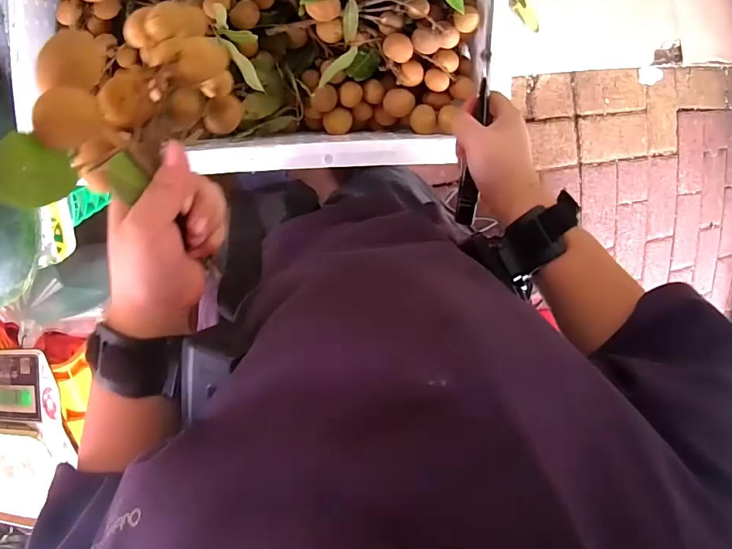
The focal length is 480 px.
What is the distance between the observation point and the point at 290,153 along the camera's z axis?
44.0 centimetres

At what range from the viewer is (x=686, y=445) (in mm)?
154

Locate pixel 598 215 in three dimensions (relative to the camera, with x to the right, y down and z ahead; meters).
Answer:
(0.593, -0.140, 1.090)

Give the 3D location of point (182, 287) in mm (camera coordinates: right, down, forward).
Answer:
(-94, 7, 232)

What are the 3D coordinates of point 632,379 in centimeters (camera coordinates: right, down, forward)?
(13.4, 5.2, 20.5)

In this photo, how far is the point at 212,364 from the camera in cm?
22.0

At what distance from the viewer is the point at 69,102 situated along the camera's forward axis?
135mm

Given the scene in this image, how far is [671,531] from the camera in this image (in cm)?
10.8

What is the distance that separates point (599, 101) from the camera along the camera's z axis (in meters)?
0.955

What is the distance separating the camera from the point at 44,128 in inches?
5.17

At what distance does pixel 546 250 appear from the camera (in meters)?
0.299

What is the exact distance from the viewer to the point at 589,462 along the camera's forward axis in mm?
133
